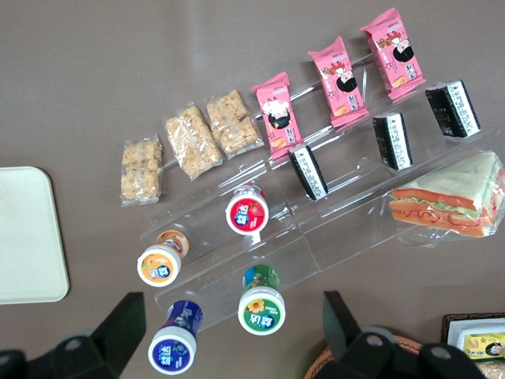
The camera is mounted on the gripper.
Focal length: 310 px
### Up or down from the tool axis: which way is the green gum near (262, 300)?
Down

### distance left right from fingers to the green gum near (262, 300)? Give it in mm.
Right 16 mm

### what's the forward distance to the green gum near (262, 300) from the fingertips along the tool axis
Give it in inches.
~7 in

